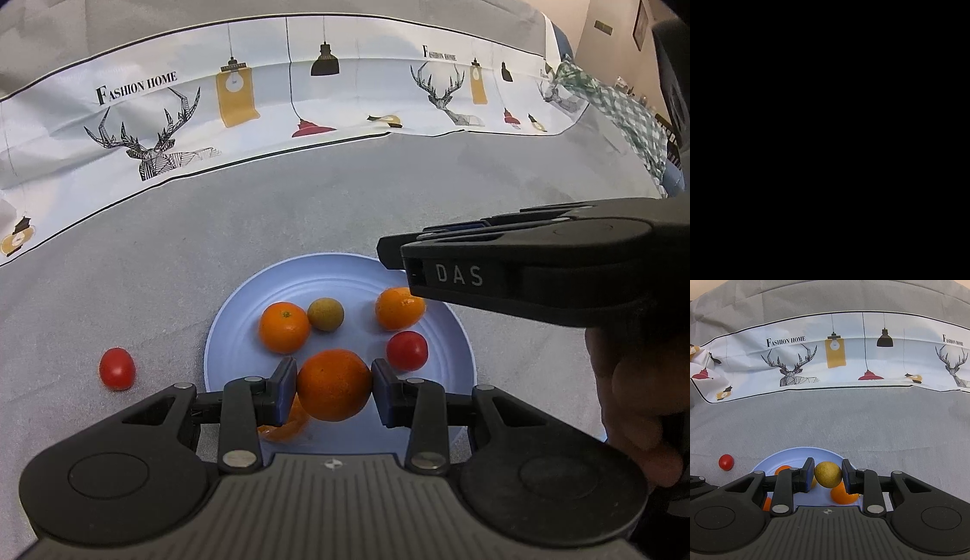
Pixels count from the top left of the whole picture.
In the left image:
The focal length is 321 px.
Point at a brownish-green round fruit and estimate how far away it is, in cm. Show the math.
Location: (325, 315)
Edges: (309, 306), (342, 323)
Span in pixels = √((342 - 309)² + (323 - 306)²) = 37 px
Real span ≈ 2.9 cm
Distance from the camera = focal length · real span / span in pixels = 321 · 2.9 / 37 = 25.2 cm
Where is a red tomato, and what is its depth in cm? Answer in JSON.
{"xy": [406, 351], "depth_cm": 23.2}
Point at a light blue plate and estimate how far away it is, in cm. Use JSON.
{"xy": [241, 310], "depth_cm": 24.6}
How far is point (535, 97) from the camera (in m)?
0.780
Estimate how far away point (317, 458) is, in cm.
6.1
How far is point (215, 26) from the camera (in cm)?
34.4
